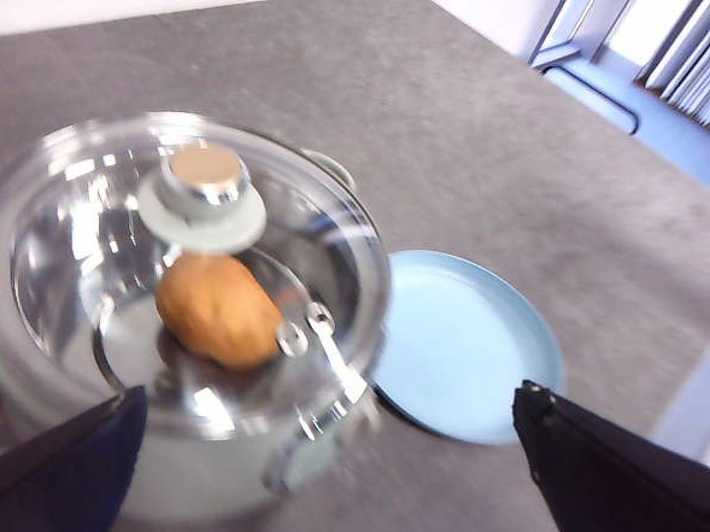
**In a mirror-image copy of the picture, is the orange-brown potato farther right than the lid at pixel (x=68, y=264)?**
no

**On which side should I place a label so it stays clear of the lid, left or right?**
right

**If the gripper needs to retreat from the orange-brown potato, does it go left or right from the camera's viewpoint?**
right

